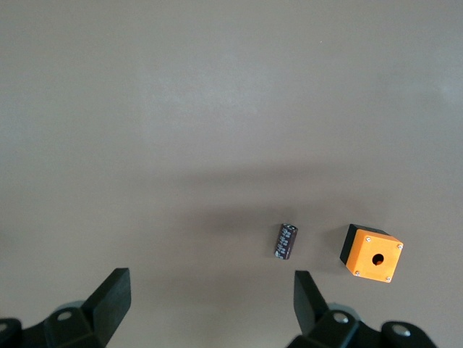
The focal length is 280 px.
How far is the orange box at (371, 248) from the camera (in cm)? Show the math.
Physical span ≈ 9.0 cm
Opposite edges: (362, 277), (378, 230)
Apparent span = √((378 − 362)² + (277 − 230)²) = 50 px
Distance = focal length × physical span ÷ apparent span = 280 × 9.0 ÷ 50 = 50.4 cm
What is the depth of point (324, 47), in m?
0.494
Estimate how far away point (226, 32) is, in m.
0.487
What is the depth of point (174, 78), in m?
0.498
